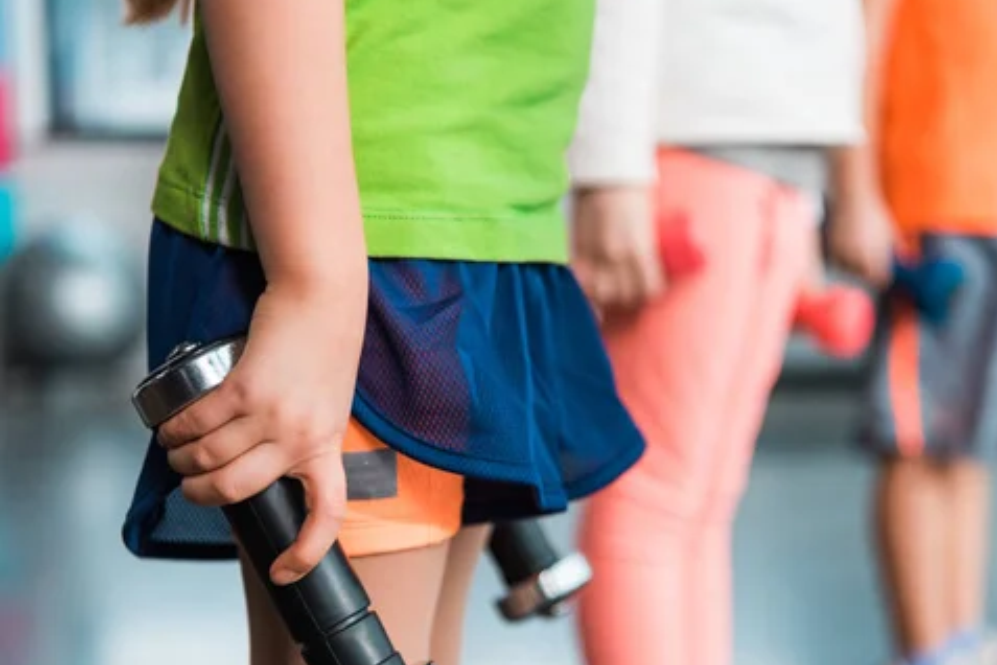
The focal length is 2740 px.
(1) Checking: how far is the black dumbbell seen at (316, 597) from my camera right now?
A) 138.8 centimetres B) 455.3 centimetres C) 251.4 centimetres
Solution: A
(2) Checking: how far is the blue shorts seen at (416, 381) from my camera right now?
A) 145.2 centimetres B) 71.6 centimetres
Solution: A
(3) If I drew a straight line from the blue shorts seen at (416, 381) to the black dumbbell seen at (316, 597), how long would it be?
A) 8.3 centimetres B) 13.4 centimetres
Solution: B
